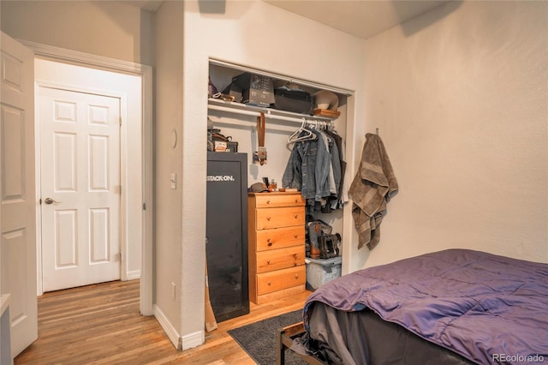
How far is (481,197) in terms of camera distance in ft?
6.94

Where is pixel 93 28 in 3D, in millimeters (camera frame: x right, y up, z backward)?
(-1380, 1176, -2219)

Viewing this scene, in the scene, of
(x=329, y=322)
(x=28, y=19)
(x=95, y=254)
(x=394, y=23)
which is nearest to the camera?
(x=329, y=322)

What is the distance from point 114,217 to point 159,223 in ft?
4.11

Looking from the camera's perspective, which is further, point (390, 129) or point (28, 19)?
point (390, 129)

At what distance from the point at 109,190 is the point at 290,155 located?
2.11m

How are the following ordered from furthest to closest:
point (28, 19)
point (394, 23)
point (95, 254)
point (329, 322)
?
1. point (95, 254)
2. point (394, 23)
3. point (28, 19)
4. point (329, 322)

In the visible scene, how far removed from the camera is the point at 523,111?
1.92 metres

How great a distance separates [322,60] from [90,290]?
3350 mm

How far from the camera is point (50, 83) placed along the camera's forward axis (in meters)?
2.95

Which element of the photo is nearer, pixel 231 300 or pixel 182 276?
pixel 182 276

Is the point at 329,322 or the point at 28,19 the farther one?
the point at 28,19

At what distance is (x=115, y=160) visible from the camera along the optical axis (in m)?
3.33

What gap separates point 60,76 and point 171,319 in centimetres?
269

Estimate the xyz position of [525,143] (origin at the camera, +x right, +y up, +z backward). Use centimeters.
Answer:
(165, 26, -190)

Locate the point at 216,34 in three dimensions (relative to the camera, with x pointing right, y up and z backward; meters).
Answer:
(-0.42, 1.08, -2.12)

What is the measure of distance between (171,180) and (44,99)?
1.92 m

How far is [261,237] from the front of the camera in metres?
2.81

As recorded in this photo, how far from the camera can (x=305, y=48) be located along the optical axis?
2.59 meters

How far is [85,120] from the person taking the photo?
3148 millimetres

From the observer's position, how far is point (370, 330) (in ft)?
3.81

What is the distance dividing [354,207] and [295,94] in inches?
51.0

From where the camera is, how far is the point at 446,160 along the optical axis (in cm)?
233
